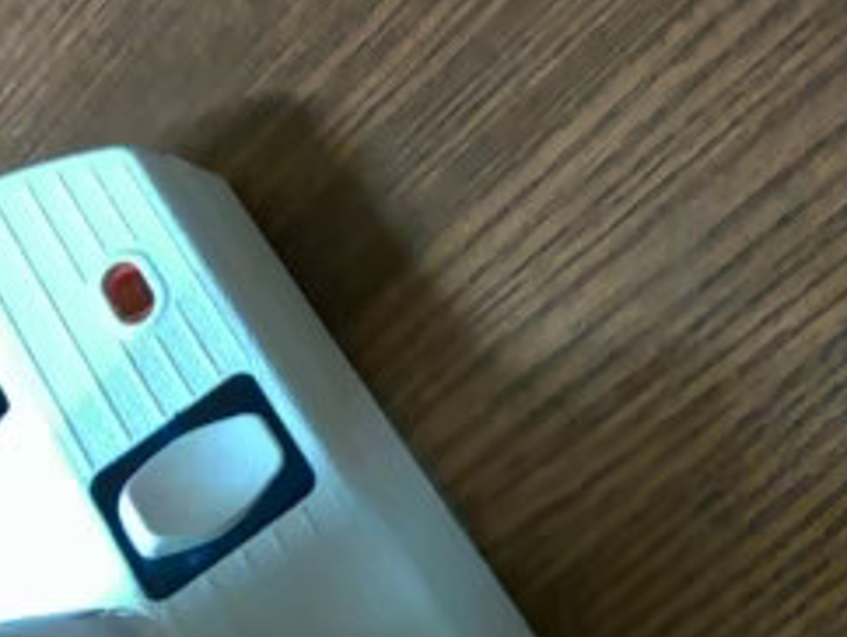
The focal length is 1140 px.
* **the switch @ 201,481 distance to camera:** 4.5 inches
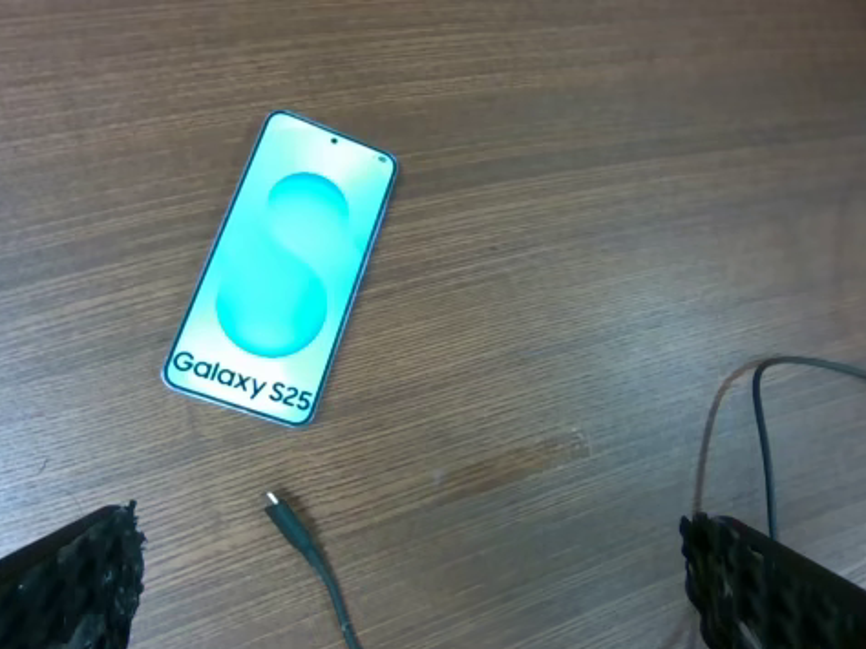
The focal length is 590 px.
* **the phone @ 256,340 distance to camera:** 10.7 inches
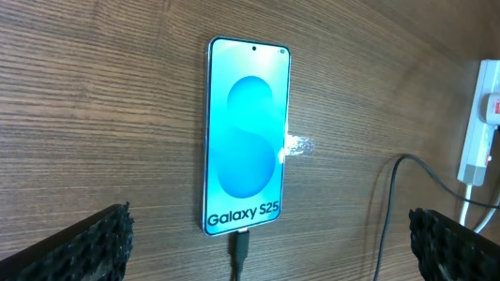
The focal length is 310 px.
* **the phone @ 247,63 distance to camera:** 8.8 inches
